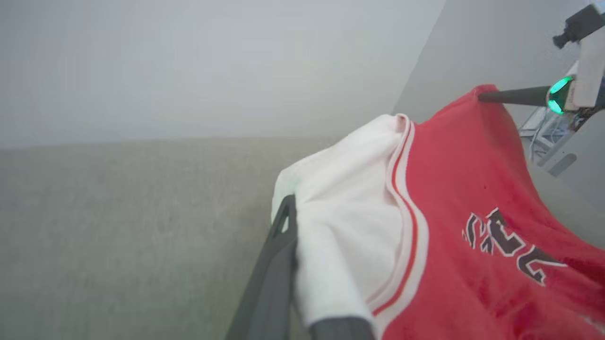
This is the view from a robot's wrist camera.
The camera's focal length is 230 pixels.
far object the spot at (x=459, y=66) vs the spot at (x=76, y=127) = the spot at (x=459, y=66)
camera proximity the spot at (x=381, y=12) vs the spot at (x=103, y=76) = the spot at (x=103, y=76)
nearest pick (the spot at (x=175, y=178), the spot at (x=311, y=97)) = the spot at (x=175, y=178)
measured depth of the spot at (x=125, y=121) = 40.0 cm
